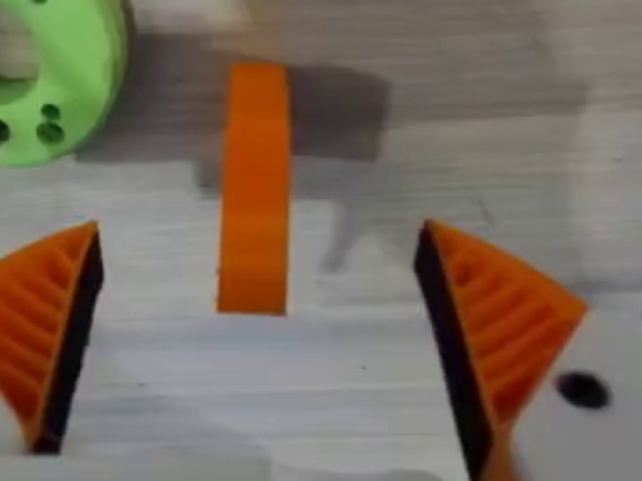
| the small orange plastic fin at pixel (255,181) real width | 19mm. |
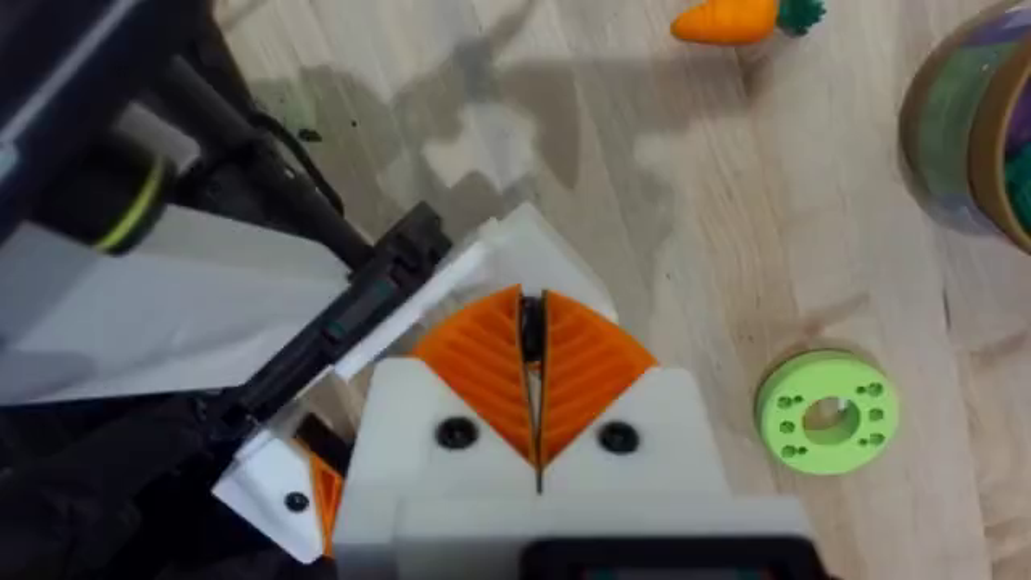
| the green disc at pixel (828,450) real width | 90mm. |
